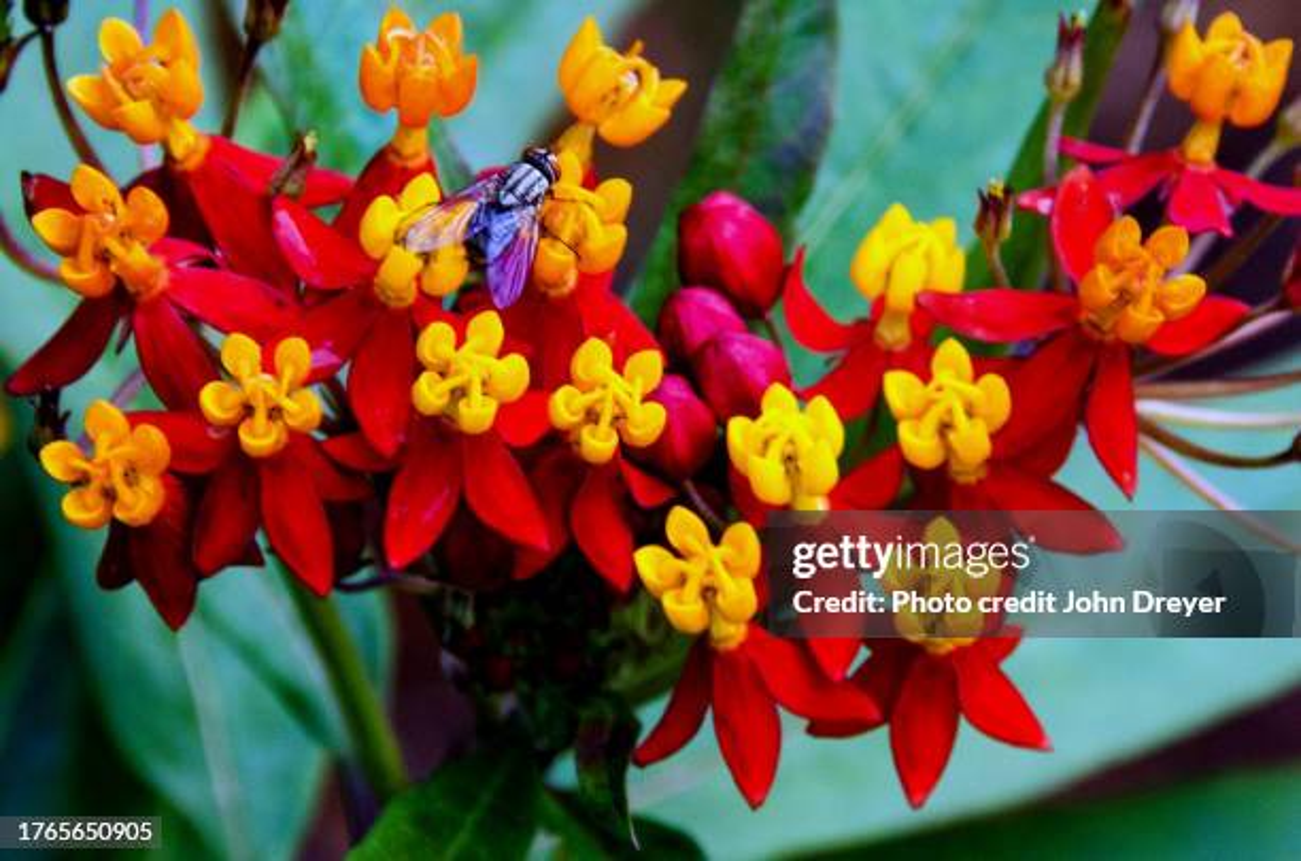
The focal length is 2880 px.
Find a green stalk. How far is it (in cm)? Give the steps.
Location: (353, 694)
Edges: (296, 583), (396, 794)
Apparent size = √((396 − 296)² + (794 − 583)²) = 233 px
Physical size ≈ 1.4 cm
Depth = focal length × physical size ÷ apparent size = 2880 × 1.4 ÷ 233 = 17.3 cm
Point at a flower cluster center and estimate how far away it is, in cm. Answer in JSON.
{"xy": [704, 577], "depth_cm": 14.4}
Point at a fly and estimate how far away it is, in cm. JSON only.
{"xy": [494, 222], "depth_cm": 14.6}
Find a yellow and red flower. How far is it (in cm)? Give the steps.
Location: (1095, 322)
Edges: (1019, 445), (1138, 228)
Apparent size = √((1138 − 1019)² + (445 − 228)²) = 247 px
Physical size ≈ 1.3 cm
Depth = focal length × physical size ÷ apparent size = 2880 × 1.3 ÷ 247 = 15.2 cm
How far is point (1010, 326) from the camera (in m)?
0.149
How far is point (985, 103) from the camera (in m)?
0.198
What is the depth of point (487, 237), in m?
0.148
